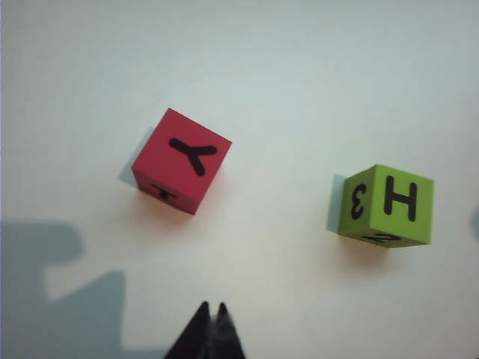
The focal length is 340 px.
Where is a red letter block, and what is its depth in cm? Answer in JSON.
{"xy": [177, 164], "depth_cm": 22.4}
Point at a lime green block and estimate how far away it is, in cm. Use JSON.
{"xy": [386, 209], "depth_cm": 25.2}
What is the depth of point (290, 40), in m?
0.33
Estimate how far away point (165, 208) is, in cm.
26.6
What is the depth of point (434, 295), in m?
0.29
